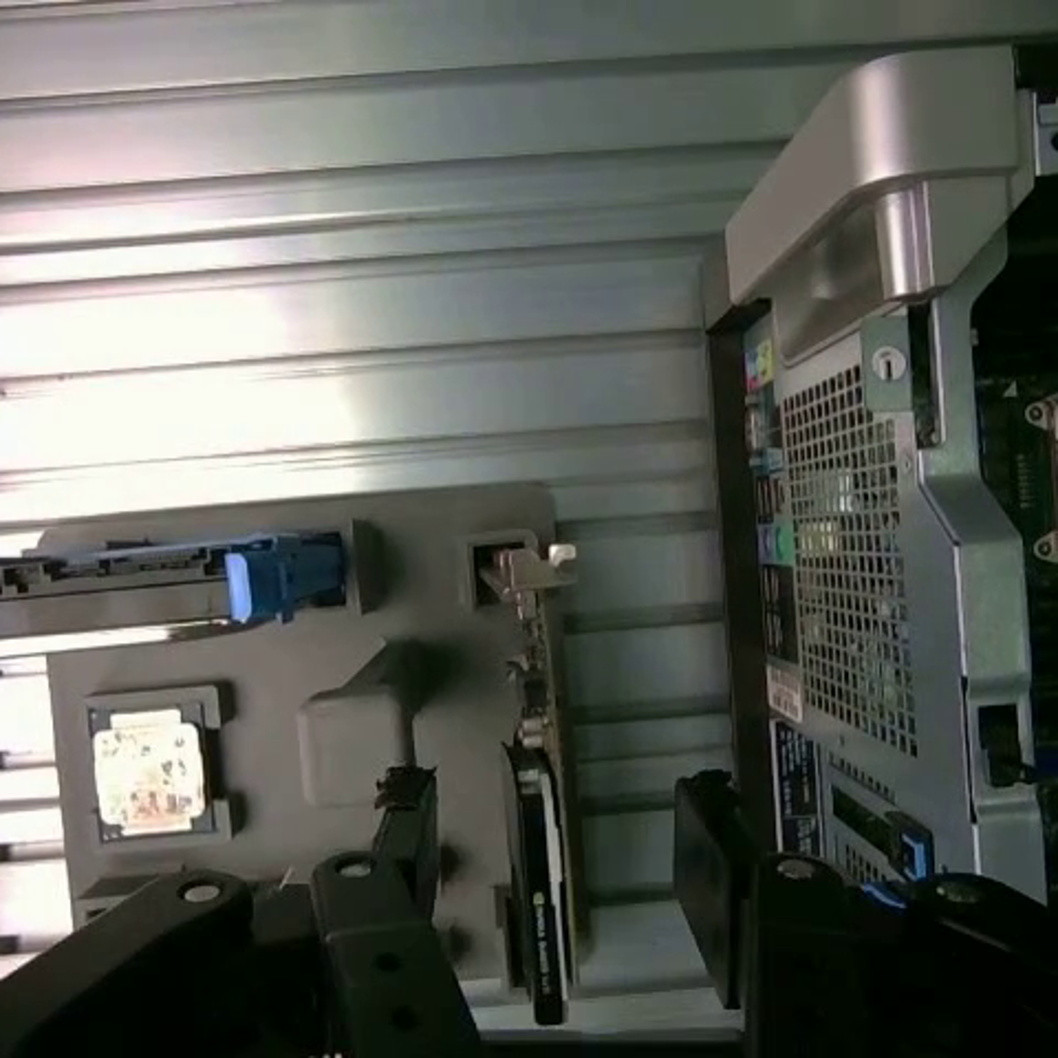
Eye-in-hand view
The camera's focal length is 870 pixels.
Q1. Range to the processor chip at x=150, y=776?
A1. 34.9 cm.

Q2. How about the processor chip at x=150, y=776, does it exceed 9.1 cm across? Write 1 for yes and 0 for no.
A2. 0

